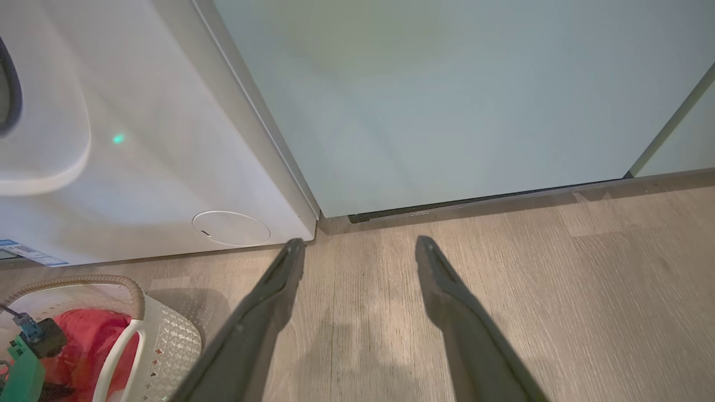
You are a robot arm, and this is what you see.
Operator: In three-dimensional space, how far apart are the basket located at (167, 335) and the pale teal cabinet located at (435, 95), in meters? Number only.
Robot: 0.421
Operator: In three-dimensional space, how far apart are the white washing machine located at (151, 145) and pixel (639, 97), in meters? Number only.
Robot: 0.470
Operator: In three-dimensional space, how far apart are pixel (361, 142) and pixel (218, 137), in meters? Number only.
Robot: 0.136
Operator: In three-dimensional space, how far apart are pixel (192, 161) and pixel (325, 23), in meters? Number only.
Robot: 0.198
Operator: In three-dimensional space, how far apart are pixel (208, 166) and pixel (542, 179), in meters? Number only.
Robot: 0.399
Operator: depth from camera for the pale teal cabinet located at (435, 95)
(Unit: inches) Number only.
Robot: 9.3
